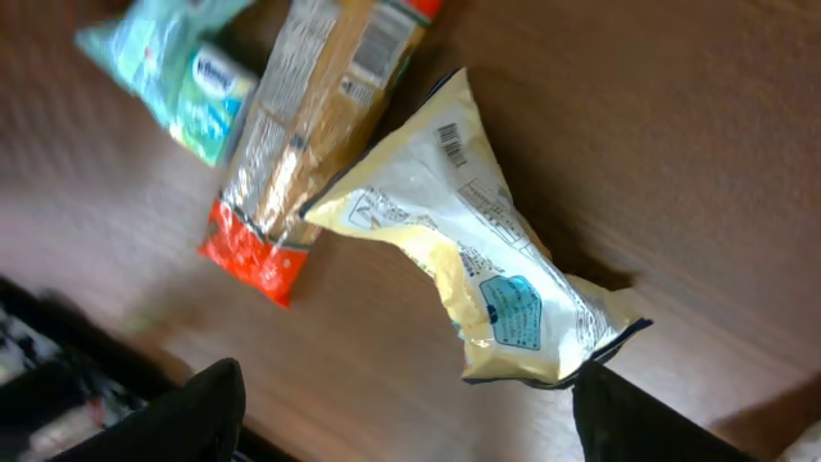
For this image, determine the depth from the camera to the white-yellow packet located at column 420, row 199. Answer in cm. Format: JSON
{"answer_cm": 23.4}
